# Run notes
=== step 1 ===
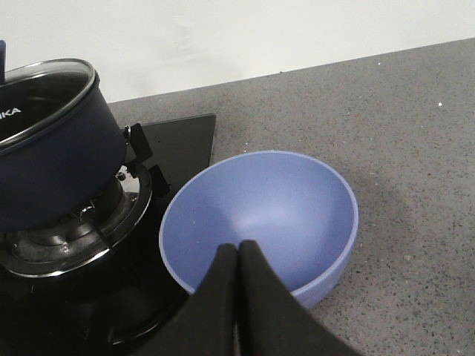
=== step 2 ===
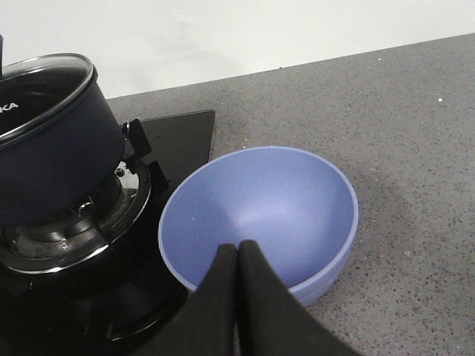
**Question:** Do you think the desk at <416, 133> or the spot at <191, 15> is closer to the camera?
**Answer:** The desk at <416, 133>

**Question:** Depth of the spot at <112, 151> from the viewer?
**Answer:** Approximately 35.2 cm

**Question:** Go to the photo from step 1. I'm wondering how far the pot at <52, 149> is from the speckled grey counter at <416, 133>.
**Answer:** Approximately 37.4 cm

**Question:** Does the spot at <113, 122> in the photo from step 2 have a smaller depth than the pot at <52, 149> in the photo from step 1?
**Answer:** No

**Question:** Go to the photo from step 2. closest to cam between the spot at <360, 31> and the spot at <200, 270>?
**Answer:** The spot at <200, 270>

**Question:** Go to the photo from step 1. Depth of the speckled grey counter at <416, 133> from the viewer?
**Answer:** Approximately 41.8 cm

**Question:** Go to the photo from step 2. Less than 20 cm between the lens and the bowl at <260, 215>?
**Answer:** No

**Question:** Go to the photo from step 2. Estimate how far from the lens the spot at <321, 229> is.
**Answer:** Approximately 32.2 cm

